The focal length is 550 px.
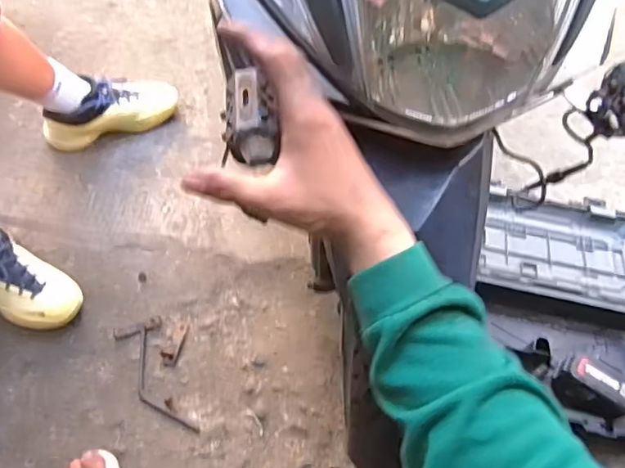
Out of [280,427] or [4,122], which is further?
[4,122]

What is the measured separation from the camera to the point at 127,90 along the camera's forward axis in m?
1.153

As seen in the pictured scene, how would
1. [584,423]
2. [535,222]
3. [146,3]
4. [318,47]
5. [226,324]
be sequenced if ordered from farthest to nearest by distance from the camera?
[146,3] → [535,222] → [226,324] → [584,423] → [318,47]

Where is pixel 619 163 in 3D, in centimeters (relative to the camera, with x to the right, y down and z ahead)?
(67.0, -15.4, 119.0)

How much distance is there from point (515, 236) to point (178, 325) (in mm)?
663

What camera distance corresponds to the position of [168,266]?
1.032 m

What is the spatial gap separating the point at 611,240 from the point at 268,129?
943 millimetres

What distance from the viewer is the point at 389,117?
42.1cm

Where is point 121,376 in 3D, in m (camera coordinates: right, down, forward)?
(-0.324, 0.242, 0.924)

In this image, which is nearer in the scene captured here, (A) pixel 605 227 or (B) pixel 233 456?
(B) pixel 233 456

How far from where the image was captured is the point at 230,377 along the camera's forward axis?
91.7 cm

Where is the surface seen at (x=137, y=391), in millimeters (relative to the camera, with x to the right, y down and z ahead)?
(-294, 264, 914)

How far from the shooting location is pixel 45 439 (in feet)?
2.787

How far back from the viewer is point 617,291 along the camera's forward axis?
0.990 m

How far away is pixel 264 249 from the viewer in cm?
101.3

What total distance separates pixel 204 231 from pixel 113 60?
0.578 metres

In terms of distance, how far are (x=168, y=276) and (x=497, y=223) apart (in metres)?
0.641

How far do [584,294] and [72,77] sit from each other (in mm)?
1050

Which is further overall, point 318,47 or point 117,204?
point 117,204

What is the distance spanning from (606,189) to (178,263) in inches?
35.34

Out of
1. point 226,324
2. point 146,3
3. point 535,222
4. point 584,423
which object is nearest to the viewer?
point 584,423

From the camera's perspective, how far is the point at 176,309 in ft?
3.225

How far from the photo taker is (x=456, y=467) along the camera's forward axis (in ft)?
1.077
